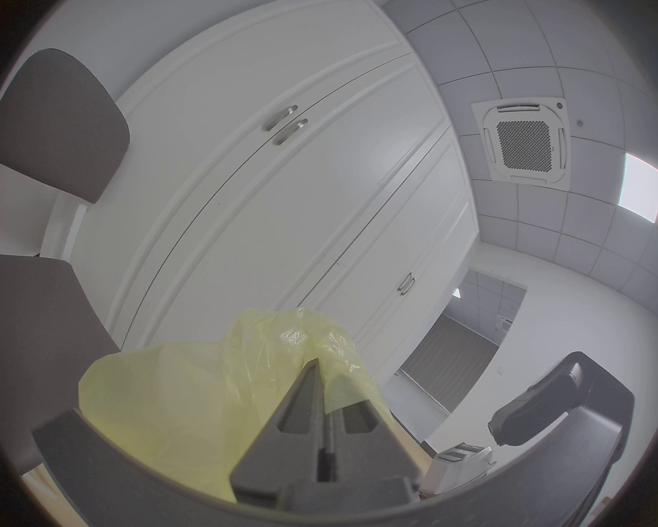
**Question:** Depth comparison between the spot at pixel column 401, row 110 and the spot at pixel column 461, row 165: which is farther?
**Answer:** The spot at pixel column 461, row 165

**Question:** what depth is the spot at pixel column 447, row 222 at
**Answer:** 86.9 cm

**Question:** Which lies at the greater depth: the spot at pixel column 203, row 198 or the spot at pixel column 271, row 194?
**Answer:** The spot at pixel column 271, row 194

**Question:** In this image, is the spot at pixel column 379, row 250 over 50 cm away from the camera? Reply YES or NO.
**Answer:** YES

